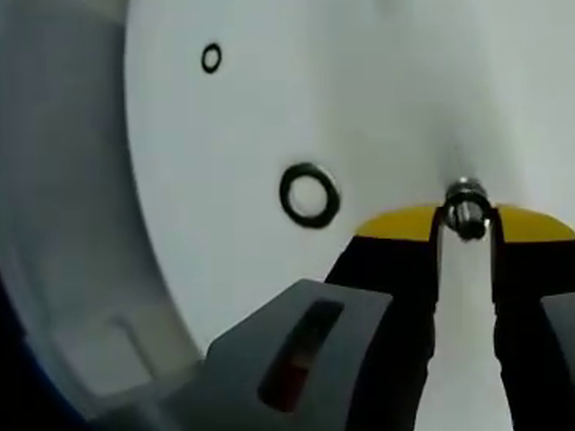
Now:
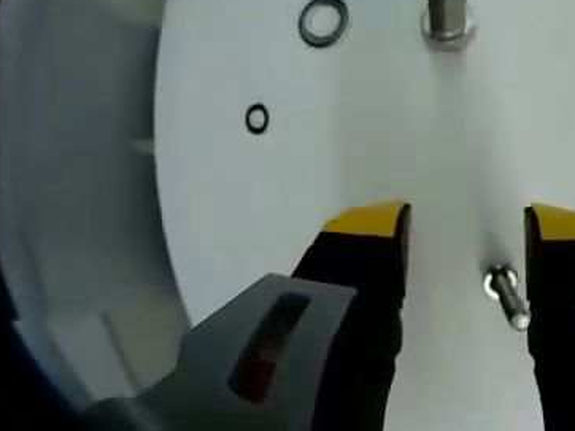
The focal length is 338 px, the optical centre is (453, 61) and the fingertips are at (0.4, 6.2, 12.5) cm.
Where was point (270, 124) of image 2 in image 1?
[223, 60]
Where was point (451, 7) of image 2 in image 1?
out of view
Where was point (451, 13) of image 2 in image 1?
out of view
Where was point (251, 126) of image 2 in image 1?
[206, 66]
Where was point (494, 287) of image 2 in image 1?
[459, 211]
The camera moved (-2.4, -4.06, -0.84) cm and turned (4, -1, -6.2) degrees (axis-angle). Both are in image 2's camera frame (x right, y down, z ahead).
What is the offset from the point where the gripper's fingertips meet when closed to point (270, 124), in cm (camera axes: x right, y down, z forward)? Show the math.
In image 1: (223, 60)
Lens distortion: too large to triangulate
Depth by eye ≈ 17.7 cm
Right of the camera ≈ -10.9 cm
Down from the camera ≈ 3.7 cm
Offset = (right, down, depth) − fingertips = (-10.9, 3.7, 17.7) − (0.4, 6.2, 12.5) = (-11.3, -2.5, 5.2) cm
Between the fingers? no
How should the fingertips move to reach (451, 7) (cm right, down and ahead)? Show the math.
In image 1: out of view, so can't triangulate
Depth by eye ≈ 15.2 cm
Right of the camera = (x − centre x) × depth / focal length = (451 − 453) × 15.2 / 338 = -0.1 cm
Down from the camera = (y − centre y) × depth / focal length = (7 − 61) × 15.2 / 338 = -2.4 cm
Offset = (right, down, depth) − fingertips = (-0.1, -2.4, 15.2) − (0.4, 6.2, 12.5) = (-0.5, -8.6, 2.7) cm
Between the fingers? no
